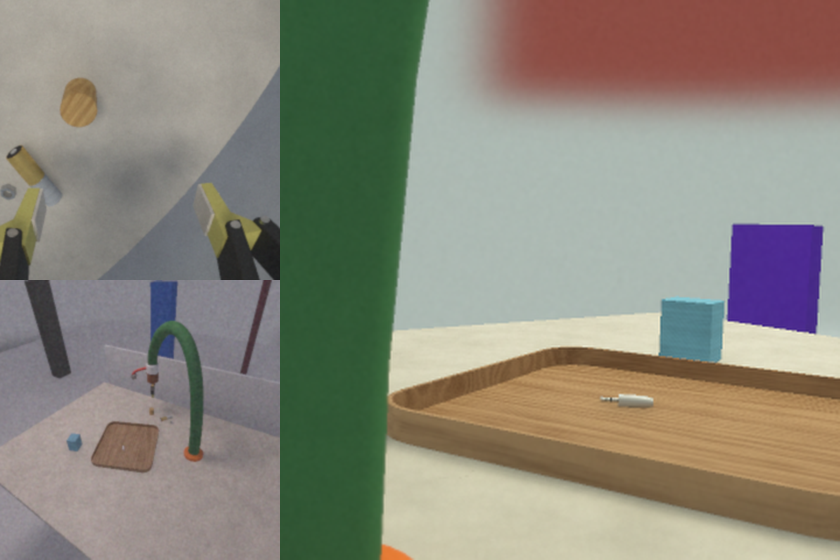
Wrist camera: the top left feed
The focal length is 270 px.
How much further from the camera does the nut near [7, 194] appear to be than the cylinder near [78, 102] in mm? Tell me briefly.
78 mm more distance.
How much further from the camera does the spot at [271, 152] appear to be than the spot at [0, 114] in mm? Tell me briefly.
67 mm more distance.
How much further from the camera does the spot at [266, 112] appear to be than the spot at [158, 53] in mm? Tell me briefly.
101 mm more distance.
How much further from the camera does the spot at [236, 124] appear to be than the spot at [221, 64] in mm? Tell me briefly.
37 mm more distance.
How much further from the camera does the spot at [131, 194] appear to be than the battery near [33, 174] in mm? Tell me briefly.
55 mm more distance.
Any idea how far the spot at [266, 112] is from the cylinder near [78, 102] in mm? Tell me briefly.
Straight line: 246 mm.
